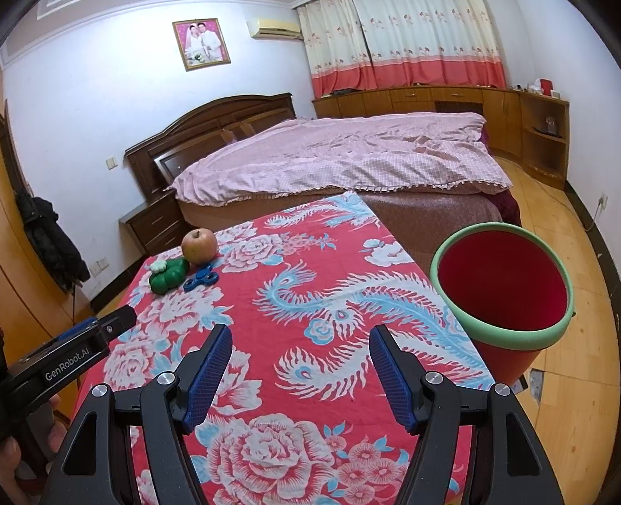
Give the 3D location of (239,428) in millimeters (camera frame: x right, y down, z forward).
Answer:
(-65, 163, 183)

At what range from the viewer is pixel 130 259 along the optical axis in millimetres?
1688

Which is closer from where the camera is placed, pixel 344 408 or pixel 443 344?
pixel 344 408

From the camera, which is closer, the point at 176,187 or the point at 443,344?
the point at 443,344

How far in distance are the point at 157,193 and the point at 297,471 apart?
210.7 cm

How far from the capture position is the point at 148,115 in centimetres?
155.7

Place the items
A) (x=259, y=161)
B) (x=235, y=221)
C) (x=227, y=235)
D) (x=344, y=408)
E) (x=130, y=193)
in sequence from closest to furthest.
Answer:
1. (x=344, y=408)
2. (x=227, y=235)
3. (x=235, y=221)
4. (x=259, y=161)
5. (x=130, y=193)

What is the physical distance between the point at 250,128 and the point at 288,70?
123.9 centimetres

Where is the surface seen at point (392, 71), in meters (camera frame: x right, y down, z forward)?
(1.075, -2.350, 2.466)

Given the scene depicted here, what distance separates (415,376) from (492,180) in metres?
0.72

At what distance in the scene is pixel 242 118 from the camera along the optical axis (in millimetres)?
2280

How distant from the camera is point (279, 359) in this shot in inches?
9.59

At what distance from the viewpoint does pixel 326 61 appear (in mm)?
2748

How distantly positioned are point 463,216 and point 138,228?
1.83 meters

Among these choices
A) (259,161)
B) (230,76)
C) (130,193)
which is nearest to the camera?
(259,161)

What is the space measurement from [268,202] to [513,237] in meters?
0.92

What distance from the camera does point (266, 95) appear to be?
2.51 metres

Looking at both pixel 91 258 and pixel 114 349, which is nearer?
pixel 114 349

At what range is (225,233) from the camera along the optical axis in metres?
0.55

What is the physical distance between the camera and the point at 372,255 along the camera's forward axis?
1.144ft

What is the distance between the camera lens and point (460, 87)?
192.9 centimetres

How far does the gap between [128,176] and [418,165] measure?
6.642 feet

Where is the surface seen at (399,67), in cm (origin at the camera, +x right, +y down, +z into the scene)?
(114.6, -237.1, 238.8)
